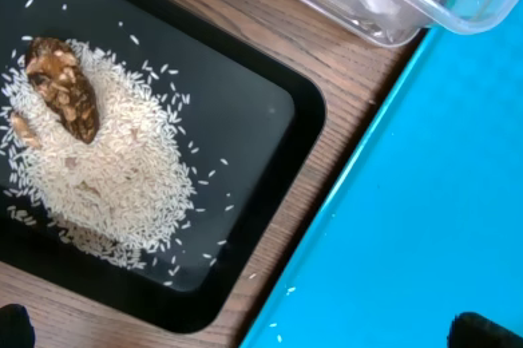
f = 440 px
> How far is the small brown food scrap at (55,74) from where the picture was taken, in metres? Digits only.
0.260
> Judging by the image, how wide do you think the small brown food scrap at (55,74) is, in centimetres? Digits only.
2.8
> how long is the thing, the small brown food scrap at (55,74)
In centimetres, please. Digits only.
7.0
